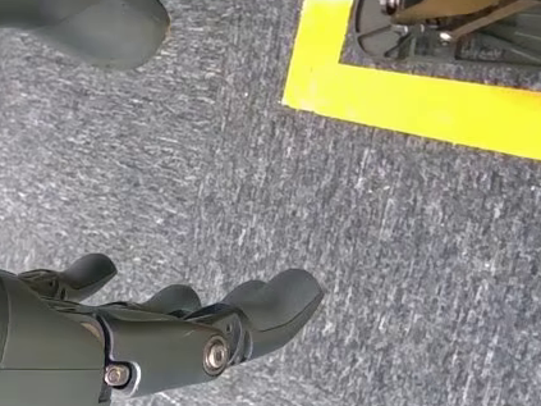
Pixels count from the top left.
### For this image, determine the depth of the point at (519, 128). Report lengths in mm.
roughly 498 millimeters

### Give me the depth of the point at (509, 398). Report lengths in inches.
roughly 20.2 inches

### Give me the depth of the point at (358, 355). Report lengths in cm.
roughly 56.7 centimeters

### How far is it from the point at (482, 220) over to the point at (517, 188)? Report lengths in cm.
roughly 3.8 centimeters

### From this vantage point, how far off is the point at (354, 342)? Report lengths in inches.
roughly 22.4 inches

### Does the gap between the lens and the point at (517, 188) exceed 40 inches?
nope

